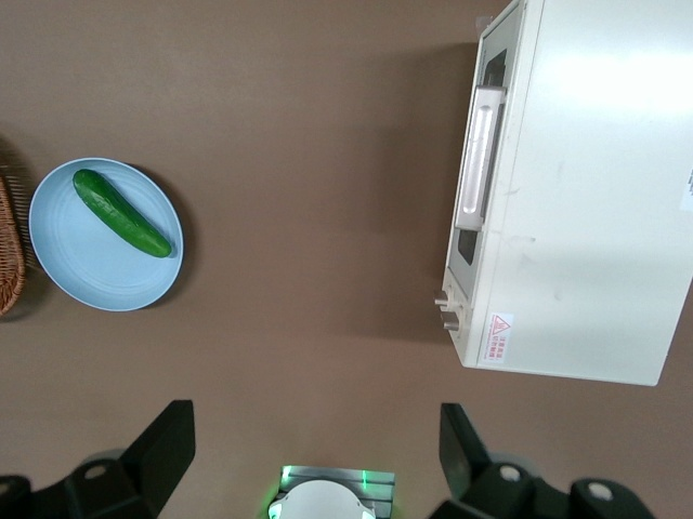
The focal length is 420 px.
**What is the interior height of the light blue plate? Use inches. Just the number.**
0.8

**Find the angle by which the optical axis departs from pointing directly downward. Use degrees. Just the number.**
16

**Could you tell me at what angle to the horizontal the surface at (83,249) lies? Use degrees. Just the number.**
3

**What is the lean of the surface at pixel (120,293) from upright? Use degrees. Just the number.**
64

